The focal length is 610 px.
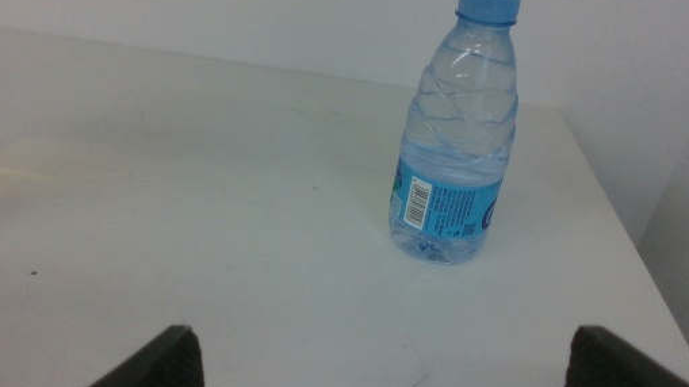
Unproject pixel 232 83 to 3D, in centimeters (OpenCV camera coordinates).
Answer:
(-10.7, -10.5, 58.9)

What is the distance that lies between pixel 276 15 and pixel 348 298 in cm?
35.7

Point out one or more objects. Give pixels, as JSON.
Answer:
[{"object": "upright water bottle", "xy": [459, 130]}]

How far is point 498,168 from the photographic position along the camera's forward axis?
1.183ft

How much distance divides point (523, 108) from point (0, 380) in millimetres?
522

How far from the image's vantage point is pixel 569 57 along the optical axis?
613 mm

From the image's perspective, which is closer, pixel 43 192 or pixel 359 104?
pixel 43 192

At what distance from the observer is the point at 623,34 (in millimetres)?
597

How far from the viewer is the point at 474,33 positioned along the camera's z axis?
1.058 ft

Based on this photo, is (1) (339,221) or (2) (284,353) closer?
(2) (284,353)

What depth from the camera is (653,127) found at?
25.28 inches

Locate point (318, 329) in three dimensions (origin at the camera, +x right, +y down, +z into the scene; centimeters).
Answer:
(-1.4, 7.4, 33.0)

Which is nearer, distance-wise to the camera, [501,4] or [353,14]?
[501,4]

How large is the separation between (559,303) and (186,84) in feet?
1.25

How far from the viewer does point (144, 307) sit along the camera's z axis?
0.33m

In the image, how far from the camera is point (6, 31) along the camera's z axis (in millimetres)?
616

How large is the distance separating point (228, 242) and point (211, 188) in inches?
2.47

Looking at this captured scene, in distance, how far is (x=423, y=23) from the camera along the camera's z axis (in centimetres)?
60.8
